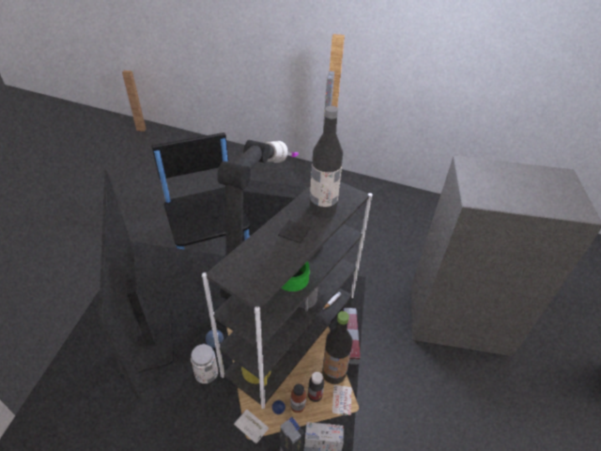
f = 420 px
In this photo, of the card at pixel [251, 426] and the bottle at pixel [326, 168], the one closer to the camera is the bottle.
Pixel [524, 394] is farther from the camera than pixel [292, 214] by 3.6 feet.
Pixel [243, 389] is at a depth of 4.2 feet.
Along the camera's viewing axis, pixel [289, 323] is 4.1 feet out.
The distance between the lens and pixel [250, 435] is 3.9 feet.
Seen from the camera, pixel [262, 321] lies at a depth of 3.5 feet.
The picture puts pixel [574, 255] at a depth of 6.1 feet.
